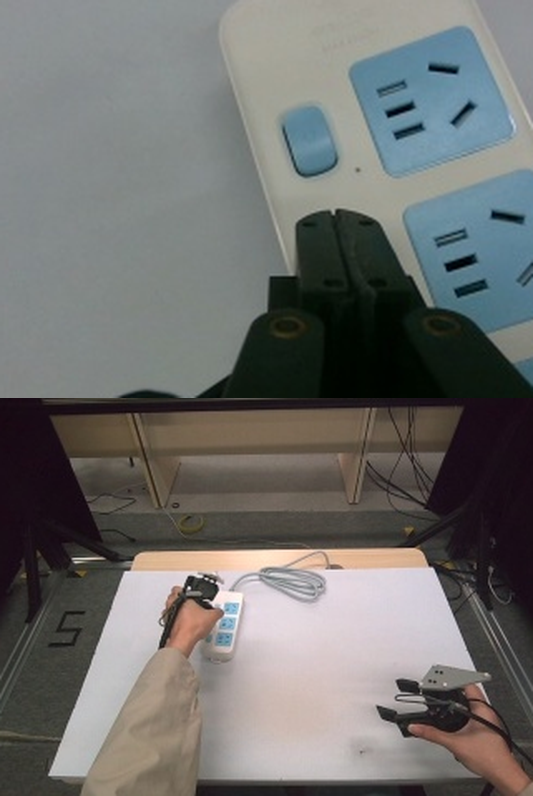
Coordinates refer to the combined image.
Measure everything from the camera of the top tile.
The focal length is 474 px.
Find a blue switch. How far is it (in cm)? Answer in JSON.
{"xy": [310, 142], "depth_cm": 12.4}
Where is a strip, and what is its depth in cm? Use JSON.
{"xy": [346, 22], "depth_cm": 13.1}
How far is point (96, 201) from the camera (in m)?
0.164
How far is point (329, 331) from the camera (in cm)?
7.5
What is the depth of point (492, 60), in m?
0.122
